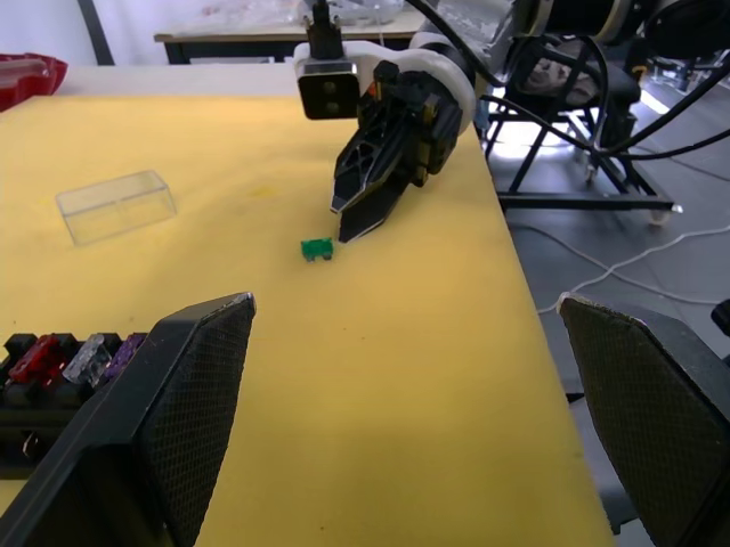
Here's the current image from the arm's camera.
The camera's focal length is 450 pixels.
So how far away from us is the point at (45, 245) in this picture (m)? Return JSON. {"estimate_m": 0.285}
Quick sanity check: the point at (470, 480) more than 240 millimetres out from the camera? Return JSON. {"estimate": false}
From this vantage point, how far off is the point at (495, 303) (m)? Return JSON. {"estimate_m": 0.229}
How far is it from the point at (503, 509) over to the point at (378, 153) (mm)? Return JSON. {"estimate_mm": 192}
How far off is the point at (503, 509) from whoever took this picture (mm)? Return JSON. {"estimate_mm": 145}
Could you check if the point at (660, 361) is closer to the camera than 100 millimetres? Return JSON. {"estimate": true}
